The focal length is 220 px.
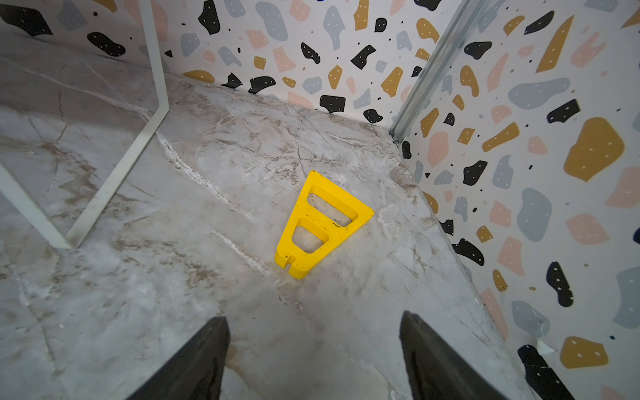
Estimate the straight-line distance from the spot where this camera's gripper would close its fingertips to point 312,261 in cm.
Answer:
11.1

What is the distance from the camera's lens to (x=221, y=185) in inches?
9.91

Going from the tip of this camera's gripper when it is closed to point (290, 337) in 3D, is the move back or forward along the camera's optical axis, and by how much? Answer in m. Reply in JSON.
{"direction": "forward", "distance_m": 0.081}

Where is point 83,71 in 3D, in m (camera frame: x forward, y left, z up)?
(0.305, 0.317, 0.162)

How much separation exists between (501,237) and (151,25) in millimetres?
493

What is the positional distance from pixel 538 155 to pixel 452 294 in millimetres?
198

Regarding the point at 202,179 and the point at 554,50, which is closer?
the point at 202,179

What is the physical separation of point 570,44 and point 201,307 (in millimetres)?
469

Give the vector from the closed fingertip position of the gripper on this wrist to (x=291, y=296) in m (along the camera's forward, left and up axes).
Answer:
(0.102, 0.022, -0.029)

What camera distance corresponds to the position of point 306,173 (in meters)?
0.310

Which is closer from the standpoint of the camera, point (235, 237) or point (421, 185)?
point (235, 237)

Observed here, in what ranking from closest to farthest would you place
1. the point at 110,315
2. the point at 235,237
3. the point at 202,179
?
1. the point at 110,315
2. the point at 235,237
3. the point at 202,179

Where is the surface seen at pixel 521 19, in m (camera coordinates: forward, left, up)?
(0.317, -0.292, 0.236)

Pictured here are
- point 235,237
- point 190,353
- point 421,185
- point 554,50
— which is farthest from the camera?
point 421,185

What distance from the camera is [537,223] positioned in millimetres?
272

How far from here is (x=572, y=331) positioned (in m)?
0.233

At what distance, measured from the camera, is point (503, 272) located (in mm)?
300

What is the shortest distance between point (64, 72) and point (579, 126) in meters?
0.627

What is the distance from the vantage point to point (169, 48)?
1.264 feet

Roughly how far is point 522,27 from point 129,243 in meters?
0.532

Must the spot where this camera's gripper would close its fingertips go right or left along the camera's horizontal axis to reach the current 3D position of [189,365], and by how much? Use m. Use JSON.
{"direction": "left", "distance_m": 0.040}

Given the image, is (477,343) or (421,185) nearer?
(477,343)

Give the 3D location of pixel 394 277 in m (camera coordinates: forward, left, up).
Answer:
(0.242, -0.086, -0.080)

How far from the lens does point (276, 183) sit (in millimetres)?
279

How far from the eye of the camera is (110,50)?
0.372 m

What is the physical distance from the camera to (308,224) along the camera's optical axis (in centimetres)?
24.2

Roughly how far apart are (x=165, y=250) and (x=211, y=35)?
35.7 cm
